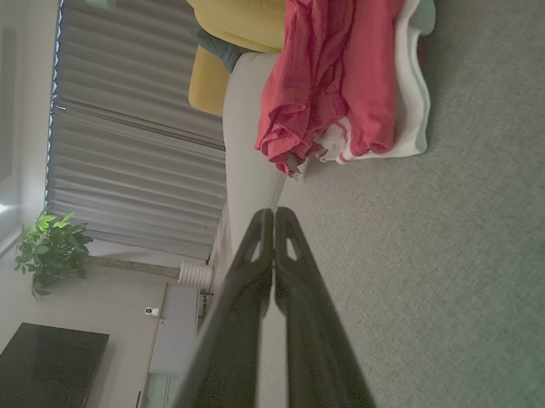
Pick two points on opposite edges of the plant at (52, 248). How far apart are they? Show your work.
True size: about 75.8 cm
Edges: (44, 295), (58, 220)
Apparent size = sqrt((58 - 44)^2 + (295 - 220)^2) = 76 px
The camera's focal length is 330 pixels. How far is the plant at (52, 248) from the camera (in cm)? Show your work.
Distance = focal length * true size / apparent size = 330 * 75.8 / 76 = 329.1 cm
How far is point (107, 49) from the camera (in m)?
3.434
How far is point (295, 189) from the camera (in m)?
0.386
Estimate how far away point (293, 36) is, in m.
0.225
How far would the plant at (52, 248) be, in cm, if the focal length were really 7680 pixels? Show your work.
Distance = focal length * true size / apparent size = 7680 * 75.8 / 76 = 7659.8 cm
